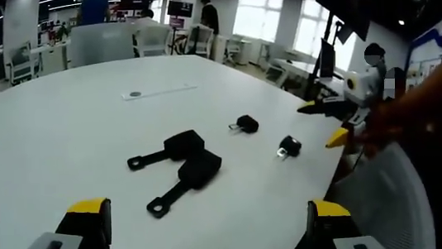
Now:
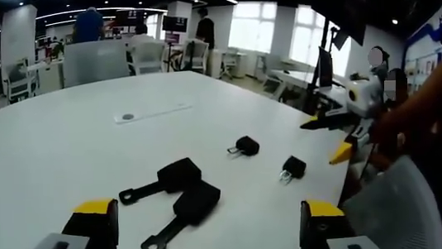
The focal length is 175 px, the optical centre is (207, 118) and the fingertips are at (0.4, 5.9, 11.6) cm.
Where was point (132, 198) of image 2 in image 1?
[140, 164]
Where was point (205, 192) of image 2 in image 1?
[207, 160]
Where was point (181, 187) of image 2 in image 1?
[185, 155]
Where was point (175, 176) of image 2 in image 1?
[180, 146]
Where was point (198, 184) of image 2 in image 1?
[201, 153]
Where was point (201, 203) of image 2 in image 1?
[204, 171]
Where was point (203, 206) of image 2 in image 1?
[205, 173]
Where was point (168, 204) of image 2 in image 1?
[173, 170]
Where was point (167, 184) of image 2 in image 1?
[172, 153]
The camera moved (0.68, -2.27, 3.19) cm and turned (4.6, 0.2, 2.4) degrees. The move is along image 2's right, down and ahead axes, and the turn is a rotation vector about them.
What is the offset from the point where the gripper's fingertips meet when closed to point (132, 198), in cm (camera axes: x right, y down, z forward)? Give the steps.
Same point in image 1: (140, 164)
Lens distortion: too large to triangulate
Depth ≈ 25.4 cm
Right of the camera ≈ -12.7 cm
Down from the camera ≈ 13.4 cm
Offset = (right, down, depth) − fingertips = (-12.7, 13.4, 25.4) − (0.4, 5.9, 11.6) = (-13.1, 7.5, 13.8) cm
Between the fingers? no
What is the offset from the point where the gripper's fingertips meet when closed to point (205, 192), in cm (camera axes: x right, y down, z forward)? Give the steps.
Same point in image 1: (207, 160)
Lens distortion: too large to triangulate
Depth ≈ 26.6 cm
Right of the camera ≈ -0.4 cm
Down from the camera ≈ 12.0 cm
Offset = (right, down, depth) − fingertips = (-0.4, 12.0, 26.6) − (0.4, 5.9, 11.6) = (-0.8, 6.1, 15.0) cm
Between the fingers? no
